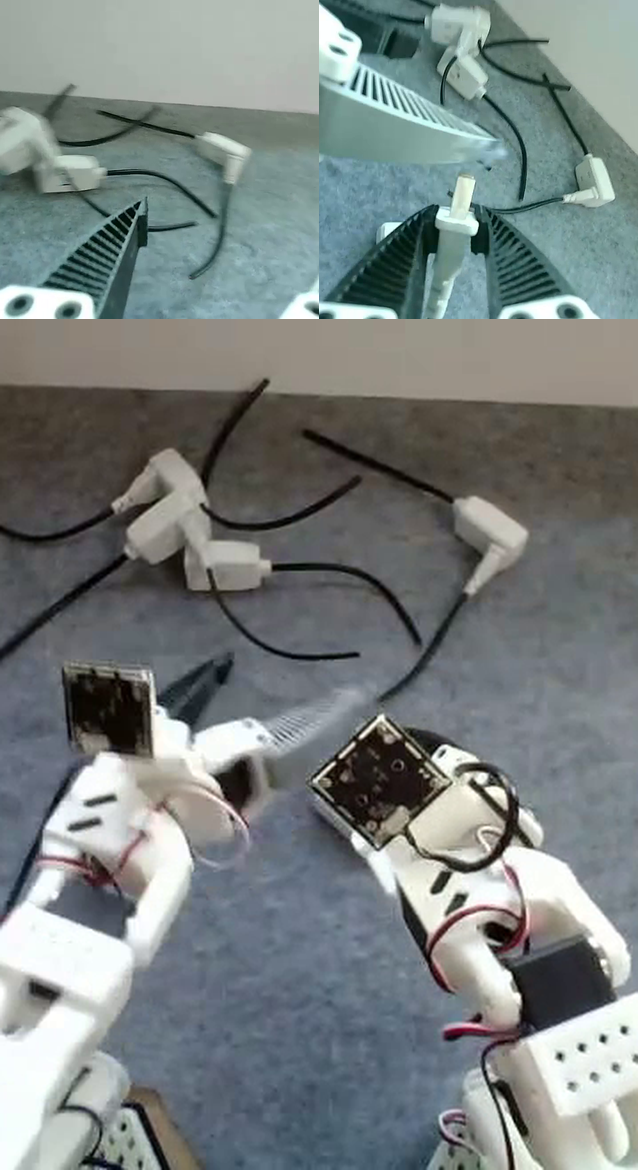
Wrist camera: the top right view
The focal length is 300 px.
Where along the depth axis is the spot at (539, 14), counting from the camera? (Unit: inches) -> Roughly 16.2 inches.
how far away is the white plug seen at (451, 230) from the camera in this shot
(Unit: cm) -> Around 11.2 centimetres.
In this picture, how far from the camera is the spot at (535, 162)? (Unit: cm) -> Roughly 32.4 centimetres from the viewpoint.
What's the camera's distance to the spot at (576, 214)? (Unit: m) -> Its depth is about 0.318 metres.
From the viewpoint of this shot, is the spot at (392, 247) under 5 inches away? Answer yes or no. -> Yes.
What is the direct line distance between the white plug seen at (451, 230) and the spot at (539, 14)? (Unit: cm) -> 38.5 centimetres or so.
